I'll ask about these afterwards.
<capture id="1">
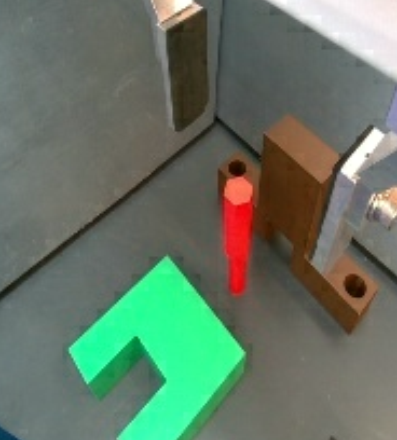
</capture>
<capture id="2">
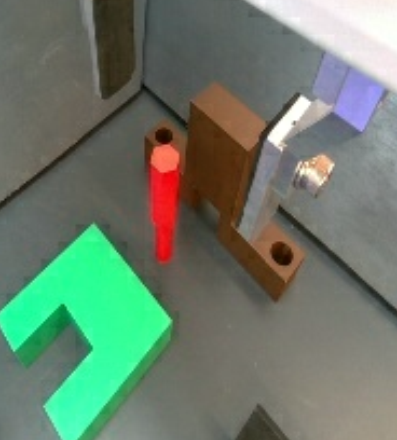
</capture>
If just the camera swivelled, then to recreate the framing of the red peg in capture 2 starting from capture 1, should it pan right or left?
Right
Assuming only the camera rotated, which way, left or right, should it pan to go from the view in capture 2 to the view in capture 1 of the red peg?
Left
